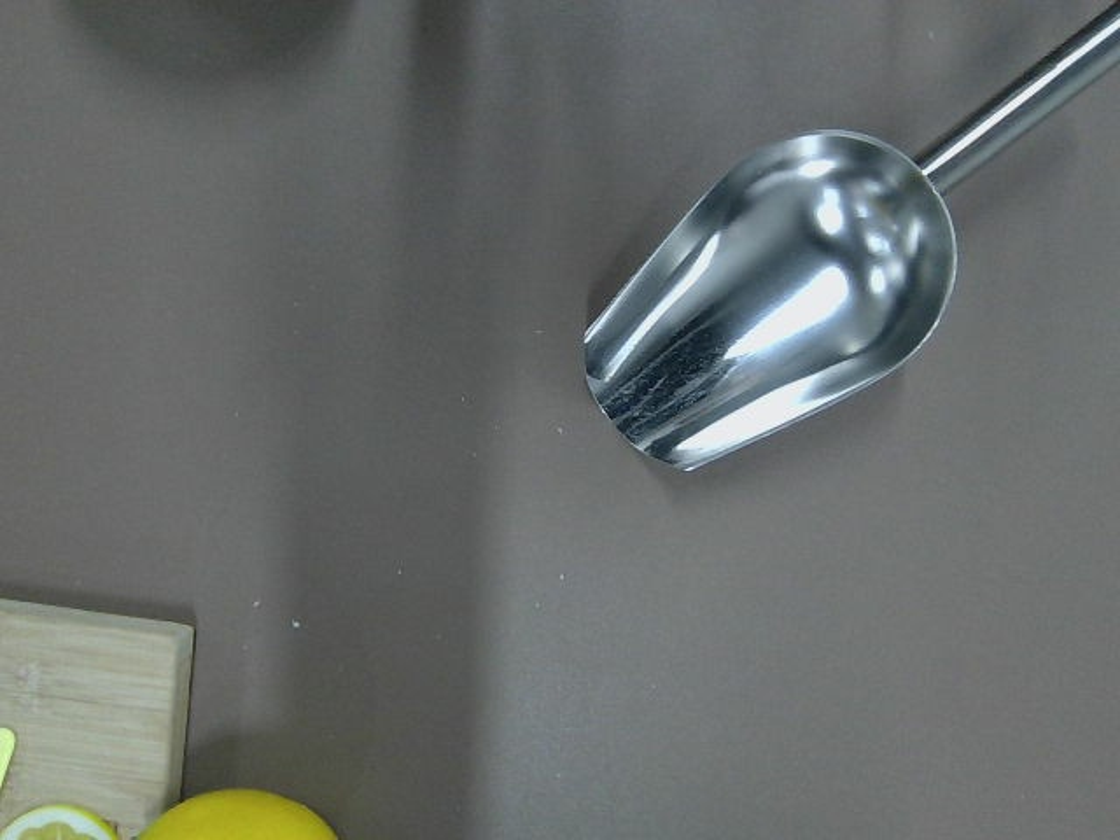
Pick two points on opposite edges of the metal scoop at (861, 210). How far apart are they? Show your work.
Physical span ≈ 8.6 cm
Edges: (822, 131), (925, 337)
Span in pixels = √((925 - 822)² + (337 - 131)²) = 230 px
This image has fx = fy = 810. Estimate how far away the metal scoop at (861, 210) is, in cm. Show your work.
Depth = focal length · physical span / span in pixels = 810 · 8.6 / 230 = 30.3 cm
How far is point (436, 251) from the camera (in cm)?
34.7
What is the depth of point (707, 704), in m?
0.350
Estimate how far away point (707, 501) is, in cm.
34.6
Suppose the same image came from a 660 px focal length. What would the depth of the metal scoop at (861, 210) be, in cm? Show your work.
Depth = focal length · physical span / span in pixels = 660 · 8.6 / 230 = 24.7 cm
